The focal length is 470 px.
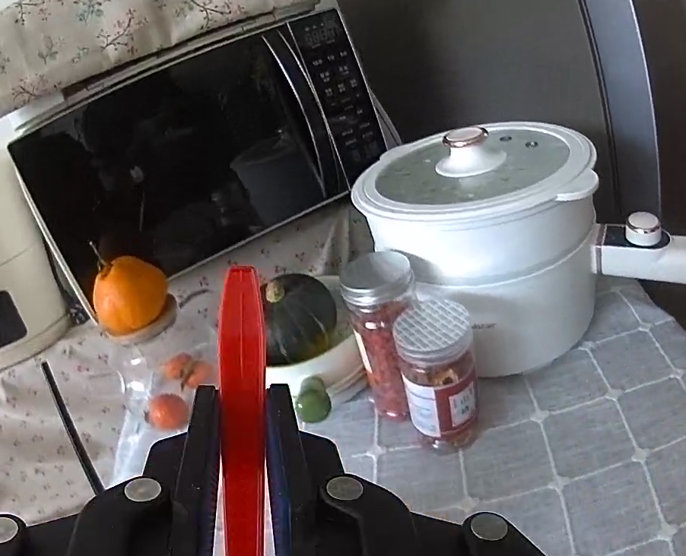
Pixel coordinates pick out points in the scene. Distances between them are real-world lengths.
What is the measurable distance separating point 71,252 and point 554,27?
0.641m

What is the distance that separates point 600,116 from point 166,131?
1.704 feet

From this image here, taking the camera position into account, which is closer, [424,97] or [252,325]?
[252,325]

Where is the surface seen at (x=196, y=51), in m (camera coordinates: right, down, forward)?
(-0.159, -0.265, 0.478)

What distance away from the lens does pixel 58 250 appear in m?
0.468

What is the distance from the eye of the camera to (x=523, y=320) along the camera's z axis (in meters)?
0.370

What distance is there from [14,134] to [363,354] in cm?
56.4

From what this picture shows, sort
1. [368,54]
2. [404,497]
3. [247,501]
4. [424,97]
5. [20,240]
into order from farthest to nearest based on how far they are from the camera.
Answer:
[368,54], [424,97], [20,240], [404,497], [247,501]

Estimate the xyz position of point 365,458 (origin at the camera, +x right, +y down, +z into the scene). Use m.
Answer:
(0.024, 0.154, 0.384)

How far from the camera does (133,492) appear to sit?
6.7 cm

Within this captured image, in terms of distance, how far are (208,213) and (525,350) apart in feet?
1.284

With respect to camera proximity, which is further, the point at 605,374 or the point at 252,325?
the point at 605,374

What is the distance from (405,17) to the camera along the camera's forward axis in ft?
2.264

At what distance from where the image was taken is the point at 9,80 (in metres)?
0.359

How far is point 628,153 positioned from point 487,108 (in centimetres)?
24.2

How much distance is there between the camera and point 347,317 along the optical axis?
456mm

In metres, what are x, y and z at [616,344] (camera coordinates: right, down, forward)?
(0.270, 0.062, 0.398)

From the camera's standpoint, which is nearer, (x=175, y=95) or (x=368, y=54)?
(x=175, y=95)

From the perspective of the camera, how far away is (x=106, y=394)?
0.583 metres

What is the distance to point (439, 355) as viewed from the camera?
1.031ft

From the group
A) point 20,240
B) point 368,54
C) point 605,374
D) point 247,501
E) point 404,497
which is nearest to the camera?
point 247,501

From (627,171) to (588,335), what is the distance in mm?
220

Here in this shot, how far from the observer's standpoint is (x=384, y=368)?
0.378 metres
